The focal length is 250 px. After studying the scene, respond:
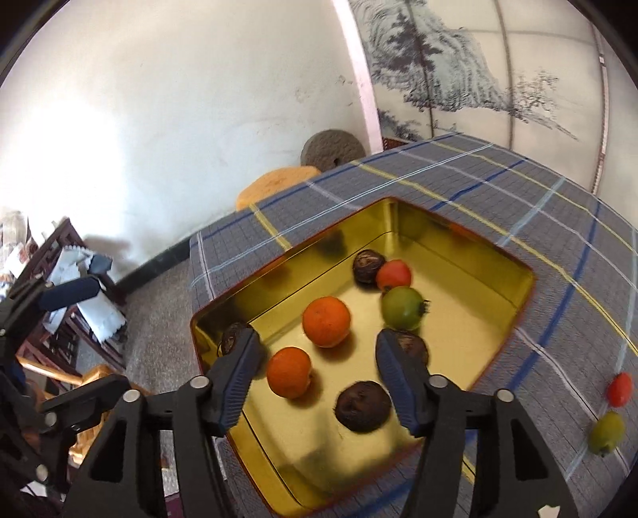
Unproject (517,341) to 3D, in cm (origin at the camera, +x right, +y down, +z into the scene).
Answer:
(16.6, 5.8, 14.7)

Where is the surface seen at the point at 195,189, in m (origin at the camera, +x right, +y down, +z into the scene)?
(-0.787, -0.519, 1.374)

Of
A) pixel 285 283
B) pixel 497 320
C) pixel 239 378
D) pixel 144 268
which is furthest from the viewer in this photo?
pixel 144 268

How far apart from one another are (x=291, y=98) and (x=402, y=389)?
5.408ft

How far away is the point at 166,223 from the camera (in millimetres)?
1405

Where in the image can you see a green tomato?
(605, 431)

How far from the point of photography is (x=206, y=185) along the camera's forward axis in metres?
1.389

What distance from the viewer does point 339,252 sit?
251mm

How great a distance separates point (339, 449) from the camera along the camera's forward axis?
5.30 inches

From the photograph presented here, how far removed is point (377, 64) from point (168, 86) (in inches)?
50.01

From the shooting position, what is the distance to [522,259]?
20.0 cm

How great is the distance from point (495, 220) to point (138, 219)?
5.874 feet

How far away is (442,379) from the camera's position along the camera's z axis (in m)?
0.076

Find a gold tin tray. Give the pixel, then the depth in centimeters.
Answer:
[514, 307], 16.4 centimeters

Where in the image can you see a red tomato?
[619, 388]

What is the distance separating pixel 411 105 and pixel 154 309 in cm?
200.4

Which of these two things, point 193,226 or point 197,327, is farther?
point 193,226

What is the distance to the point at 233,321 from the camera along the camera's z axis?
0.214m

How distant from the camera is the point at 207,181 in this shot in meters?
1.377

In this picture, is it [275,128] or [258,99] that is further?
[275,128]
